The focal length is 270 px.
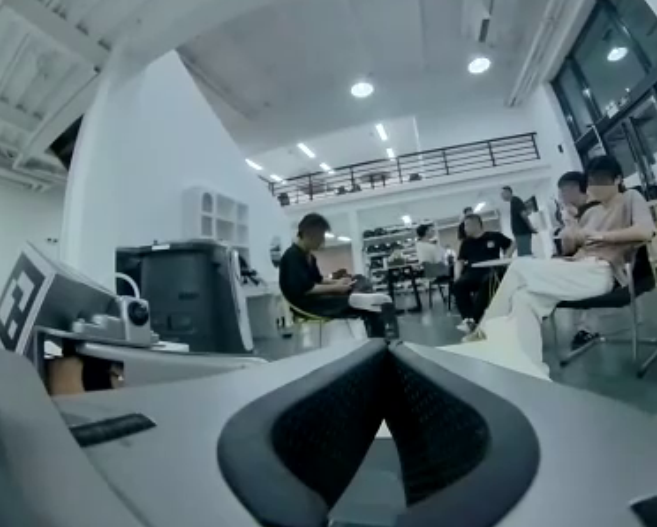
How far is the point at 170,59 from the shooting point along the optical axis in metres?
2.584

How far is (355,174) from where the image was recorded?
676.5 centimetres

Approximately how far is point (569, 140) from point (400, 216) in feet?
14.504

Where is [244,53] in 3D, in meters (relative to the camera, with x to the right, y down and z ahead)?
(-2.130, -4.478, 4.856)

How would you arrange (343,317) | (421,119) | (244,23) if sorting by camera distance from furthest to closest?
(421,119) > (244,23) > (343,317)

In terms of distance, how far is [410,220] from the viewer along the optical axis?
20.796 ft

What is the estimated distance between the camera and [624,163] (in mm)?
2582

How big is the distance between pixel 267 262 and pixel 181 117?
2.455 m

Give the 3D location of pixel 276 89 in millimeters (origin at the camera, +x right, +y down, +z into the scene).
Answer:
(-1523, -4309, 5964)

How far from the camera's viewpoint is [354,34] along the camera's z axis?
13.978 ft

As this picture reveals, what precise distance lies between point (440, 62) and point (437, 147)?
2126 millimetres

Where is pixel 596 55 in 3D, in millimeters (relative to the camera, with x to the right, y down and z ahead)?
(4617, -3488, 2234)

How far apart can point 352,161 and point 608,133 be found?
618.2 centimetres

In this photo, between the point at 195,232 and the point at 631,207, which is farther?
the point at 195,232

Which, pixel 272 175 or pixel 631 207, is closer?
pixel 631 207

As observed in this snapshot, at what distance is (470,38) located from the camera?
150.86 inches

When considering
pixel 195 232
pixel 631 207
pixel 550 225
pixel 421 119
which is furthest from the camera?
pixel 421 119

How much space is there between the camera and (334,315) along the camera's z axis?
1899mm

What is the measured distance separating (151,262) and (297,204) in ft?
18.620

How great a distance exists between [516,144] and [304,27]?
569.4 cm

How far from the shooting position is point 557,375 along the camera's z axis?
1093 mm

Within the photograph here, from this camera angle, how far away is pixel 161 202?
272.3 cm

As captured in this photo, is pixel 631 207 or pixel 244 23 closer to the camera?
pixel 631 207
